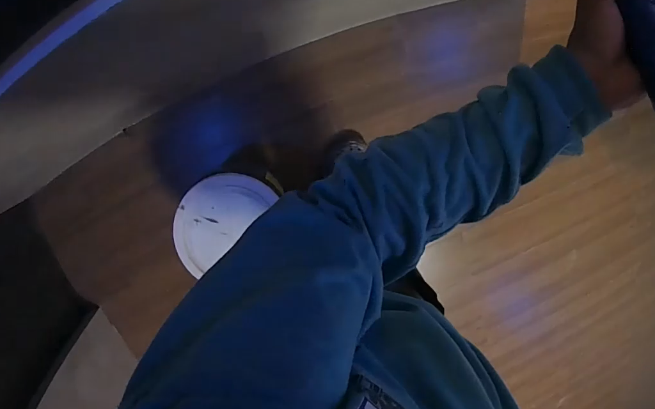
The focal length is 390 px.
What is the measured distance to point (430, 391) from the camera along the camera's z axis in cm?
29.2

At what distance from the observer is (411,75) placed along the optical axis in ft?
3.994

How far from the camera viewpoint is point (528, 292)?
1556 millimetres

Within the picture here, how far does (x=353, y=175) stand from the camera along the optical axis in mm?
278

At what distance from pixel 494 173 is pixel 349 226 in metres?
0.108

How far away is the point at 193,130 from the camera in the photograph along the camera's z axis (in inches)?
51.31

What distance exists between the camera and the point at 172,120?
4.168 ft

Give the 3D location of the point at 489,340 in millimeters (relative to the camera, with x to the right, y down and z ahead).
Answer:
(755, 654, 1675)

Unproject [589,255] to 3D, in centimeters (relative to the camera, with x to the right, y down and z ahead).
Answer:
(119.9, 22.7, 150.9)

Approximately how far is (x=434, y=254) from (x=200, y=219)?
2.901 feet

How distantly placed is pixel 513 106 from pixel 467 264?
1.343 meters

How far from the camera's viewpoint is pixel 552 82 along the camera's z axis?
0.224m

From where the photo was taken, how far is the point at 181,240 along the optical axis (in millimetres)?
967

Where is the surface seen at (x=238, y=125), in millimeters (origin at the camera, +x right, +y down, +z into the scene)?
(-313, -271, 1312)

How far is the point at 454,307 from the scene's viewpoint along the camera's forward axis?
155.2 centimetres
